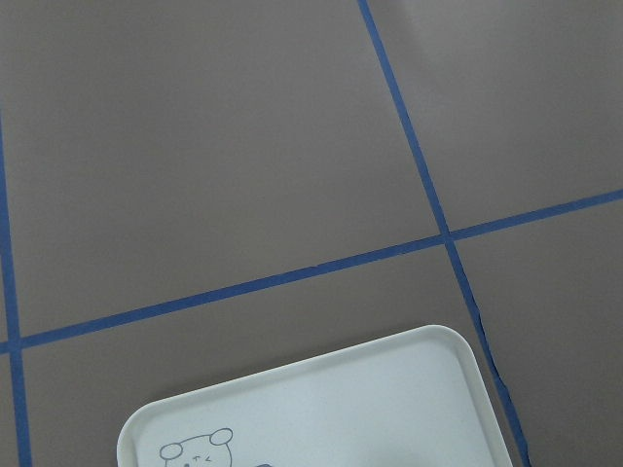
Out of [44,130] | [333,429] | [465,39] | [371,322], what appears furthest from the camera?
[465,39]

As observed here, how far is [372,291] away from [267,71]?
0.26 metres

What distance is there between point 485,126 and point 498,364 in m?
0.24

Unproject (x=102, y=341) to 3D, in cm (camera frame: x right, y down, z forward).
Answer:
(-18.2, 9.1, 39.2)

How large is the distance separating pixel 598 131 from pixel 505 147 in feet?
0.36

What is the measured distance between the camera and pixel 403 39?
50.5cm

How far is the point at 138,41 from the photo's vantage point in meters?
0.48

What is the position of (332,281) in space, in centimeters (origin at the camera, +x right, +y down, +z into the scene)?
(1.9, 4.2, 42.2)

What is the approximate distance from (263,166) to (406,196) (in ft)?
0.48

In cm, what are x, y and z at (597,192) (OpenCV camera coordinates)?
(29.6, -4.6, 46.8)

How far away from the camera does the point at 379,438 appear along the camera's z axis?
38.6 cm

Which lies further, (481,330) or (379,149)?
(379,149)

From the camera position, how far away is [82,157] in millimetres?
438

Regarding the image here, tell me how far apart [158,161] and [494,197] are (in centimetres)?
33.8

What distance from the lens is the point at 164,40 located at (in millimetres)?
482

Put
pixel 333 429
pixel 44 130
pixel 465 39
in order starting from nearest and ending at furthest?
1. pixel 333 429
2. pixel 44 130
3. pixel 465 39

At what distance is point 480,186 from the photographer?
460 millimetres

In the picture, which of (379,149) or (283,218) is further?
(379,149)

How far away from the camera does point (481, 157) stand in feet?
1.54

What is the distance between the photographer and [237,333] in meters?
0.40

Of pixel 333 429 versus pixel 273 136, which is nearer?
pixel 333 429

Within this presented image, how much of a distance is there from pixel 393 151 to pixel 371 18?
6.49 inches

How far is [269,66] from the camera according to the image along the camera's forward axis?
19.00 inches
